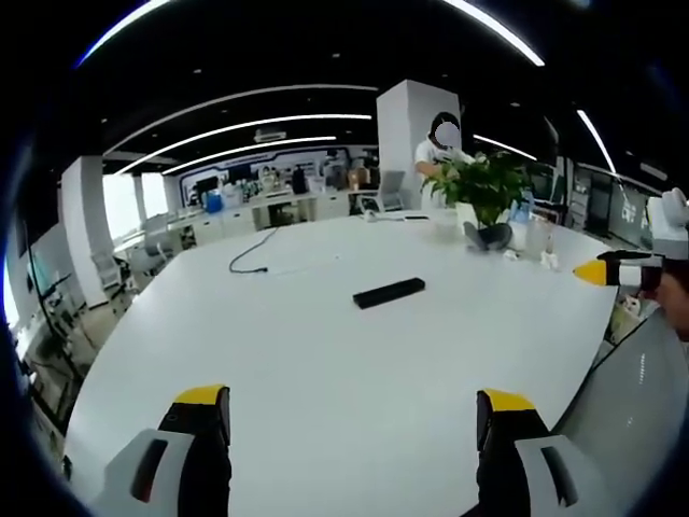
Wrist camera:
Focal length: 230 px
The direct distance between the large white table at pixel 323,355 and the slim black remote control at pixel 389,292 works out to 7.4 inches.
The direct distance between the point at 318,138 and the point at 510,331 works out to 241.1 inches.
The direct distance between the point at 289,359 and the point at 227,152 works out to 250.4 inches.
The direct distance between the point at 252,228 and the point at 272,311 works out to 95.7 inches.
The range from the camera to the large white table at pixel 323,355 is 11.9 inches.
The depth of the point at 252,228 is 97.7 inches.
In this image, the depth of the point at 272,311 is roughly 16.2 inches.
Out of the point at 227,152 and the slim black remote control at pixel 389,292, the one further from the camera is the point at 227,152.
